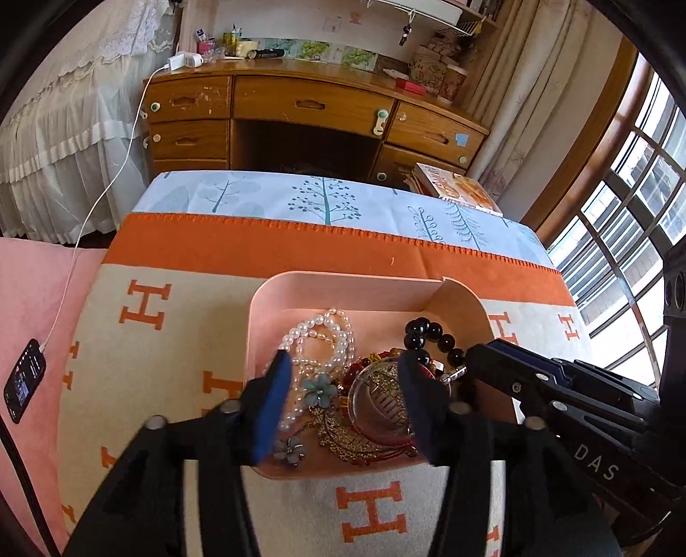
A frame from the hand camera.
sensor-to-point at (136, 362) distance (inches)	6
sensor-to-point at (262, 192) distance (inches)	11
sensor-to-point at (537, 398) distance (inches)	3
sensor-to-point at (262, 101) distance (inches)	24
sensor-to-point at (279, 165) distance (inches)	41
